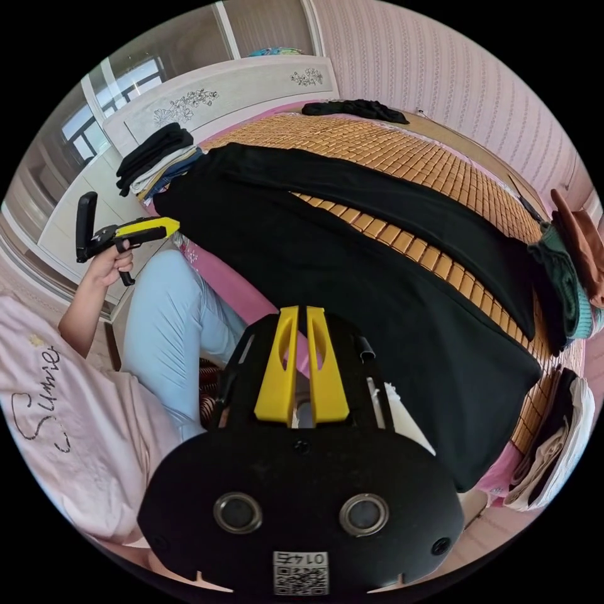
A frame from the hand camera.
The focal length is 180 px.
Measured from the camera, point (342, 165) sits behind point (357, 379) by 236 millimetres.
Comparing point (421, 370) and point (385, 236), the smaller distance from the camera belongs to point (421, 370).
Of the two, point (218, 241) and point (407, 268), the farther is point (218, 241).
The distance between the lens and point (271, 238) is 244 millimetres.
